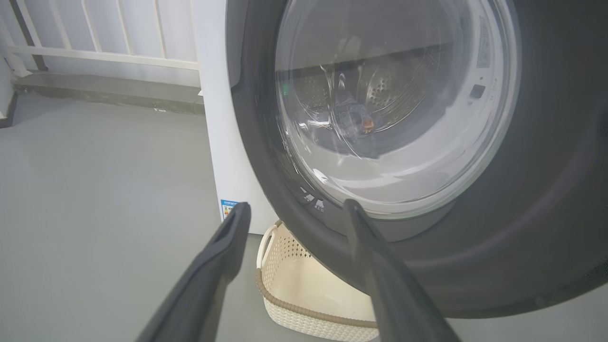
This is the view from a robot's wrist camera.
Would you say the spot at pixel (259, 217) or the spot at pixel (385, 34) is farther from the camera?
the spot at pixel (259, 217)
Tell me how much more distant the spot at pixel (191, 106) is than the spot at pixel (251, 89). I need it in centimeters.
78.7 cm
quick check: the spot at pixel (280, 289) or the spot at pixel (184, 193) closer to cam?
the spot at pixel (280, 289)
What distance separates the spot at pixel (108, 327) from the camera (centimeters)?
44.2 cm
